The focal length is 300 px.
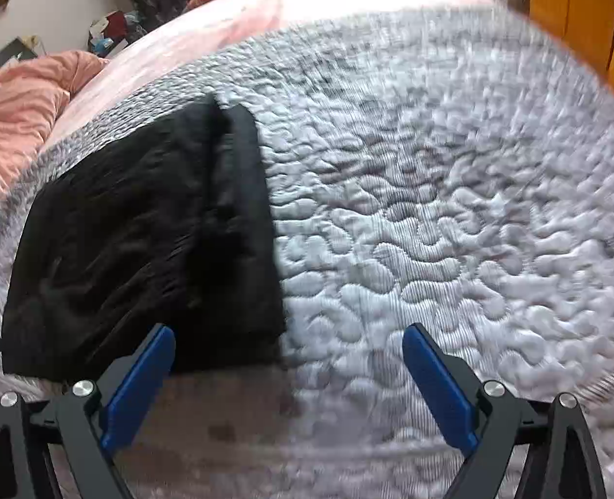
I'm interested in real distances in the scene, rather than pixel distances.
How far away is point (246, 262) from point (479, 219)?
161 mm

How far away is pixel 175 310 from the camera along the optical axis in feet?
0.47

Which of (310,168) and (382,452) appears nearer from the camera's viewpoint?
(382,452)

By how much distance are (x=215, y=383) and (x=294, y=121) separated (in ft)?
0.81

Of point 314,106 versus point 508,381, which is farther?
point 314,106

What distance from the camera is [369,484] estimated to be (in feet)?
0.44

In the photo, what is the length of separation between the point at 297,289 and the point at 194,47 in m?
0.68

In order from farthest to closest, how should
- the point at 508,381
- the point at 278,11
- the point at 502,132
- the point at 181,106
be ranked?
1. the point at 278,11
2. the point at 181,106
3. the point at 502,132
4. the point at 508,381

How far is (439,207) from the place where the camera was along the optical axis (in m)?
0.20

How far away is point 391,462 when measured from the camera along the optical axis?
138 millimetres

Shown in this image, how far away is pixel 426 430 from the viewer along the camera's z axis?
0.14 m

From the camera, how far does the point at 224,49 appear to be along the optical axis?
1.571 ft

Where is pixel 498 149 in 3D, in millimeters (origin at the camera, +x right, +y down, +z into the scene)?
(163, -84, 209)

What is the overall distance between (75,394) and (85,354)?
0.10m

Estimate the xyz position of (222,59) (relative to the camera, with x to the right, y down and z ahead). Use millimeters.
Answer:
(-144, -336, 444)

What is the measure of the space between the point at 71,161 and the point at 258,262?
0.56 meters

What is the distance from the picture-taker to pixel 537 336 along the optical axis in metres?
0.14

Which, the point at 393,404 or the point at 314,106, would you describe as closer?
the point at 393,404

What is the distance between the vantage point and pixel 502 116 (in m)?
0.22

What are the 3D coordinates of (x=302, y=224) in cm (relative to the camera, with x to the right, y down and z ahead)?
(-0.3, -1.9, 22.6)

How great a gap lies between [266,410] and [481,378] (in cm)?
13.3

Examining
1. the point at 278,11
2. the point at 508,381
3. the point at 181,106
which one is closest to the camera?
the point at 508,381

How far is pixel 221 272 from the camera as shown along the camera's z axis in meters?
0.16
